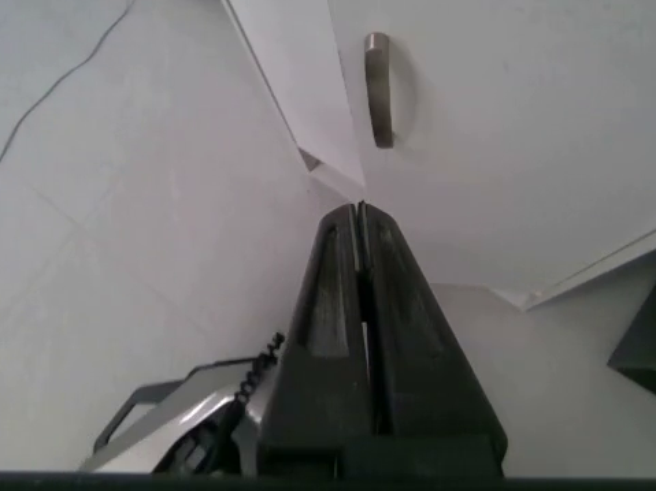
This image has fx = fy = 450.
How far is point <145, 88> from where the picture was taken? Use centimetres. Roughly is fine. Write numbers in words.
One hundred ten centimetres
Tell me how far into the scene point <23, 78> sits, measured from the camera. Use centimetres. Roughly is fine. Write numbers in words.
One hundred twenty centimetres
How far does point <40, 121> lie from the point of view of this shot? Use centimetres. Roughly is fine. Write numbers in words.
One hundred fourteen centimetres
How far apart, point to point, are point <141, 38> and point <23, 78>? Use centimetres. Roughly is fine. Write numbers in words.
Thirty-six centimetres
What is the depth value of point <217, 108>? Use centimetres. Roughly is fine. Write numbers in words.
One hundred four centimetres
